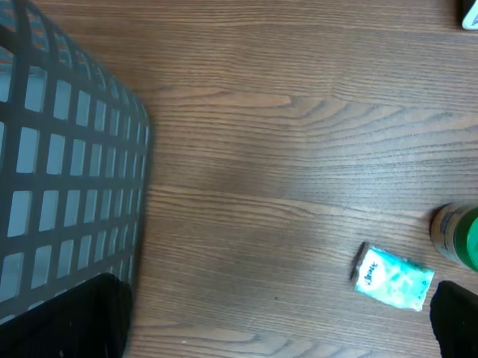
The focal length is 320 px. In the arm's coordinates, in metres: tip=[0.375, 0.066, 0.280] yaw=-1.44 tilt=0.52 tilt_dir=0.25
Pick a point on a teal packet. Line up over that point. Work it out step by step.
Teal packet: pixel (390, 278)
Going straight down, the gripper lands at: (293, 222)
Gap right in the picture ~ 0.104 m
Gap up in the picture ~ -0.057 m
Picture right, in the arm's axes = (cos(yaw), sin(yaw)) = (cos(-1.44), sin(-1.44)) = (0.130, -0.991)
Picture up, in the arm's axes = (-sin(yaw), cos(yaw)) = (0.991, 0.130)
Move = gap right * picture right + gap up * picture up = 0.104 * (0.130, -0.991) + (-0.057) * (0.991, 0.130) = (-0.043, -0.110) m
New position = tip + move = (0.375, 0.066) + (-0.043, -0.110) = (0.332, -0.044) m
Length of the move = sqrt((-0.043)**2 + (-0.110)**2) = 0.118 m
Lined up to begin with (within 0.02 m)? 0.118 >= 0.02, so no
